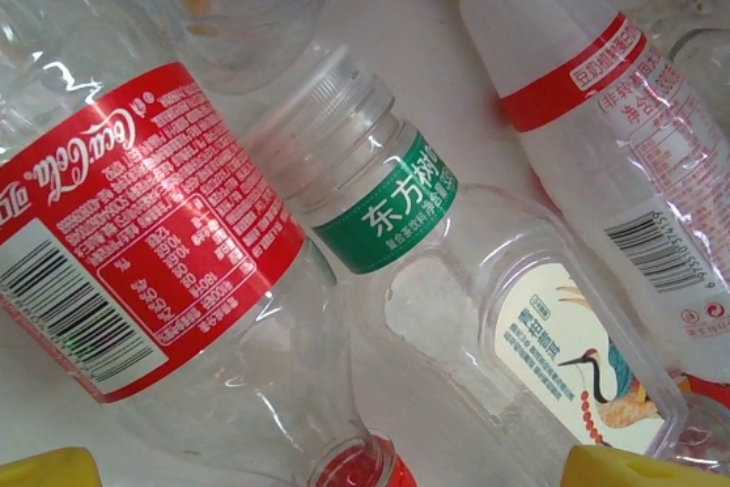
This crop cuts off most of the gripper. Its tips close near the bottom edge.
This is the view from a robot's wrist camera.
- Does the red-capped bottle at (175, 257) lie closer than 7cm to the tips of the claw?
(a) No
(b) Yes
- b
